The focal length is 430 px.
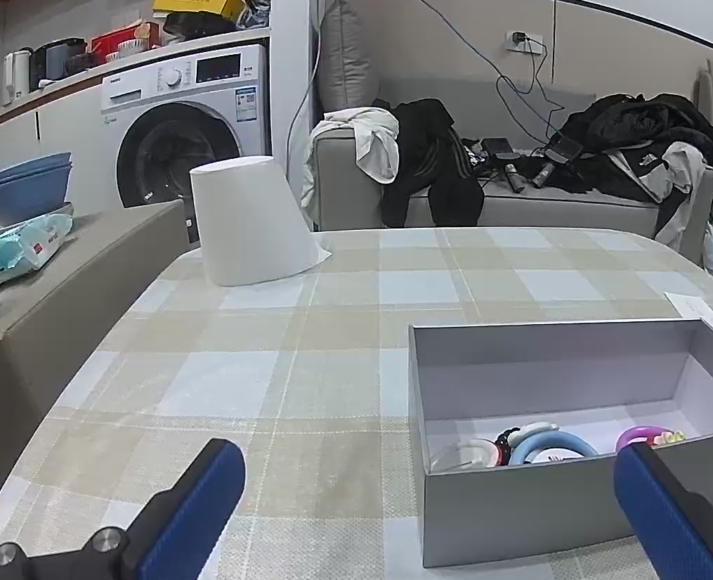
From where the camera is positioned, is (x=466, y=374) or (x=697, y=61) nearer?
(x=466, y=374)

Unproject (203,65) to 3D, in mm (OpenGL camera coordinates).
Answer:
(-509, 710, -1188)

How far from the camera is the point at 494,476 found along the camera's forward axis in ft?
0.411

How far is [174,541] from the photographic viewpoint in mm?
71

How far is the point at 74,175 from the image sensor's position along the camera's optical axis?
53.44 inches

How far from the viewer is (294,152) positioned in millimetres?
1346

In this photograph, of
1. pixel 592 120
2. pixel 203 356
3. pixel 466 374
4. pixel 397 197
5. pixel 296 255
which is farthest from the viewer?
pixel 592 120

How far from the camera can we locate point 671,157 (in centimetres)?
107.3

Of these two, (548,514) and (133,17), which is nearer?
(548,514)

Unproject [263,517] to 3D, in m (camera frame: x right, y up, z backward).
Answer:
(-0.048, -0.106, -0.183)

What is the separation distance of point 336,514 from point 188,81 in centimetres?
138.4

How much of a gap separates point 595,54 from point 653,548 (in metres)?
2.136

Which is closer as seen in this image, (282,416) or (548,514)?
(548,514)

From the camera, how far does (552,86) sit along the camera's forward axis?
5.201 feet

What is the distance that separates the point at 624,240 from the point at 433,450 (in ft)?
1.610

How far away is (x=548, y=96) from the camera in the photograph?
156.3 cm

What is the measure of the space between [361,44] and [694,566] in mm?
1538

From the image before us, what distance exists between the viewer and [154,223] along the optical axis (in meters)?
0.547

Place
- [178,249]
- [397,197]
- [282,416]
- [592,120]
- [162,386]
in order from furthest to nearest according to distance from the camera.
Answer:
[592,120], [397,197], [178,249], [162,386], [282,416]

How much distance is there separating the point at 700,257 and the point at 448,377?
1.540m

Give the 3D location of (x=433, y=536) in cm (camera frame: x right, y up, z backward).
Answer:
(2.6, -9.2, -14.1)

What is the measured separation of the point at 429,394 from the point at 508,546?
9.7 cm

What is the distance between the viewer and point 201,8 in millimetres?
1193
